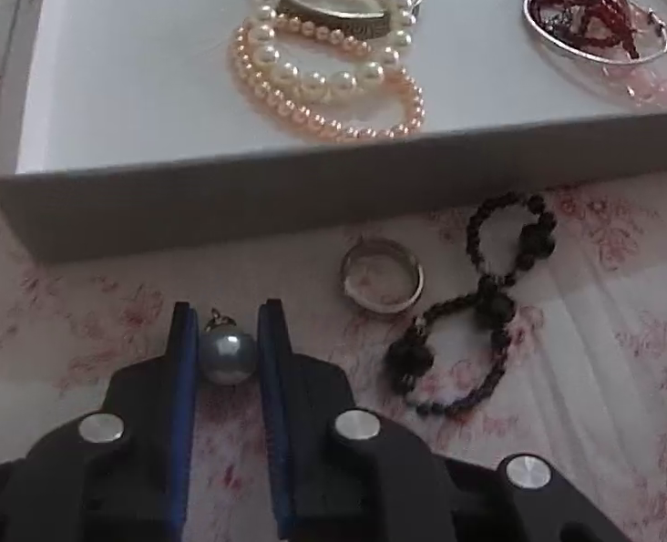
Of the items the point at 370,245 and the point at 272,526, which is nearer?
the point at 272,526

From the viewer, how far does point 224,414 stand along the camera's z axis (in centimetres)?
12.2

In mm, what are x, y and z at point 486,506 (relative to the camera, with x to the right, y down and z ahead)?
(23, 33, 73)

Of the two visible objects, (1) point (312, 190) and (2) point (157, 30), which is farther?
(2) point (157, 30)

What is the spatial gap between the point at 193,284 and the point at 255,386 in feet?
0.101

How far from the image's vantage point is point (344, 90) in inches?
6.58

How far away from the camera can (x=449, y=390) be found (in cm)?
13.2

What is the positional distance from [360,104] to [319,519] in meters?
0.134

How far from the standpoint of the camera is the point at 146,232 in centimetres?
12.9

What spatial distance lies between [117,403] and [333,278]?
0.234ft

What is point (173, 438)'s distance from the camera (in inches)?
3.03

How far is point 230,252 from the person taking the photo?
0.143 m

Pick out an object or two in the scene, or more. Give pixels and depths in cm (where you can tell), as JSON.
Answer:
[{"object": "black bead bracelet", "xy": [481, 311]}, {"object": "silver ring", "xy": [381, 274]}, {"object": "grey tray", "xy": [413, 174], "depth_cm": 13.5}, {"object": "grey pearl earring", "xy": [228, 358], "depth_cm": 12.1}]

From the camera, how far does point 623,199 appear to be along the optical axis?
0.566 feet

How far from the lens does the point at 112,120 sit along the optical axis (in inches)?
6.24

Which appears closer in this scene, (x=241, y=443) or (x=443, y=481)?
(x=443, y=481)

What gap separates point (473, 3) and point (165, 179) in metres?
0.172

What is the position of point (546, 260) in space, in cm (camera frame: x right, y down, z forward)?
(6.2, -0.1, 15.5)
